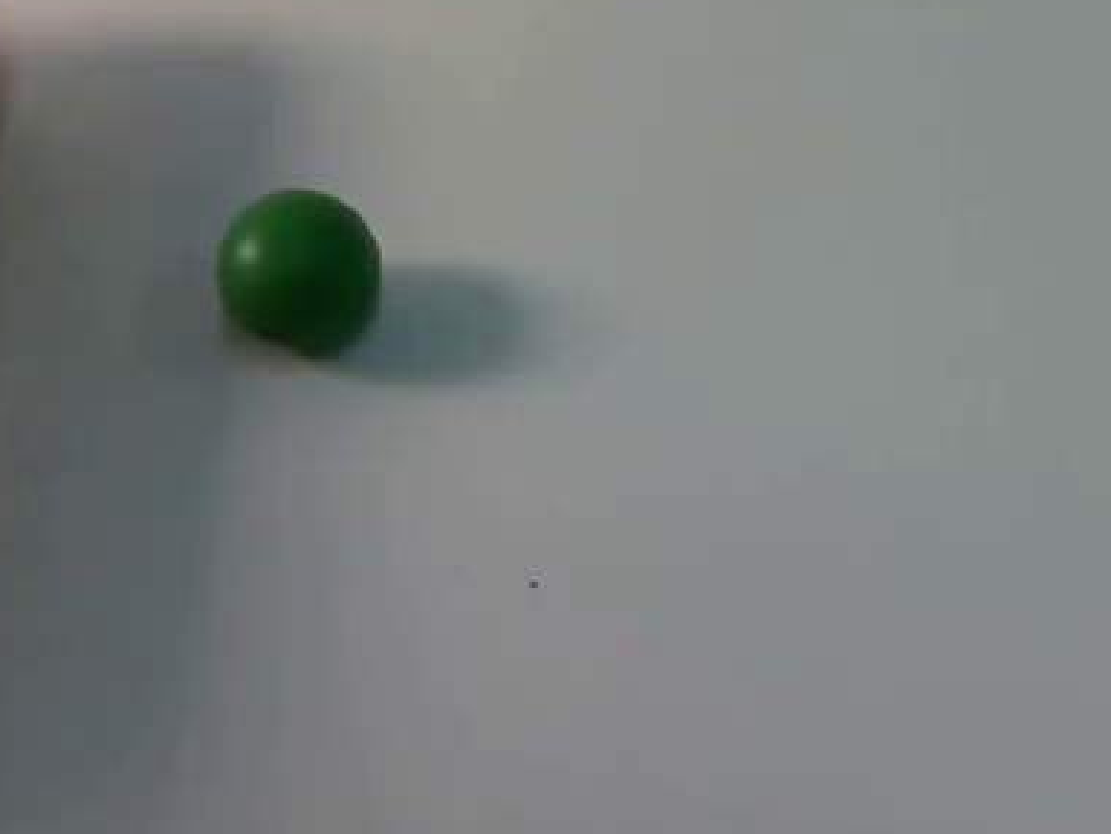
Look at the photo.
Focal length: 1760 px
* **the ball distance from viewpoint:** 18 inches
